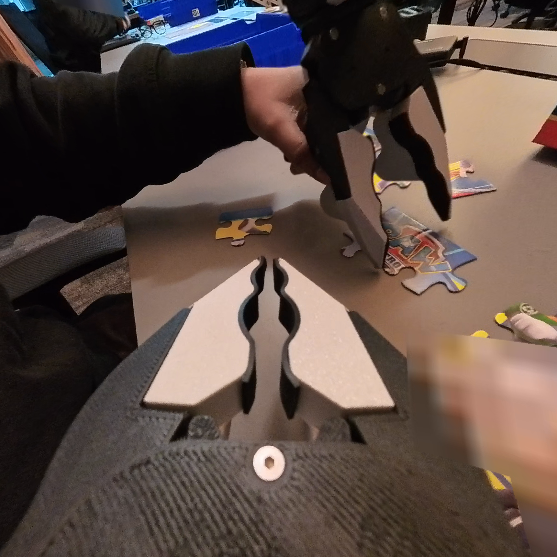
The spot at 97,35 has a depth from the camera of 60.3 inches.
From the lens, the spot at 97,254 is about 13.7 inches away.
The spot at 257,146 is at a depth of 15.6 inches.
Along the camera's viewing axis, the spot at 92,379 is 8.8 inches out.
